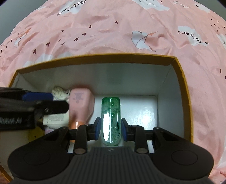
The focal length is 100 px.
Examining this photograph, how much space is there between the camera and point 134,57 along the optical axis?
122 millimetres

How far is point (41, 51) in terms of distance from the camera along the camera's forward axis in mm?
228

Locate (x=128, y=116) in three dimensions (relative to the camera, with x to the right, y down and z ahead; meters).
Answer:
(0.033, 0.041, 0.199)

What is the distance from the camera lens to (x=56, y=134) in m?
0.074

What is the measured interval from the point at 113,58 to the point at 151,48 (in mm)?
145

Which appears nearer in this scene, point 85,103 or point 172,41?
point 85,103

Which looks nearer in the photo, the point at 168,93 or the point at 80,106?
the point at 168,93

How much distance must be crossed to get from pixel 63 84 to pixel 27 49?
0.716 ft

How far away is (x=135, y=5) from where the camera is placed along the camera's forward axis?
11.25 inches

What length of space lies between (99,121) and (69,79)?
0.331 feet

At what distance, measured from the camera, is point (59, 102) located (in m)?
0.126

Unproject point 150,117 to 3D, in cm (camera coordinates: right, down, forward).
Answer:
(7.5, 4.3, 19.2)

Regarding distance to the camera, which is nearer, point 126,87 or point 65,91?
point 126,87

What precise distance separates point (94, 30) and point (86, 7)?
16.5 centimetres

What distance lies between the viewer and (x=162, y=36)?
23.4 centimetres

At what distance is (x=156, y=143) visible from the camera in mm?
70

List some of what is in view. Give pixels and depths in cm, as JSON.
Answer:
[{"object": "green glitter bottle", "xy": [111, 120], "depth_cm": 14.3}]

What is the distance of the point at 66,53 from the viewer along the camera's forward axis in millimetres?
215
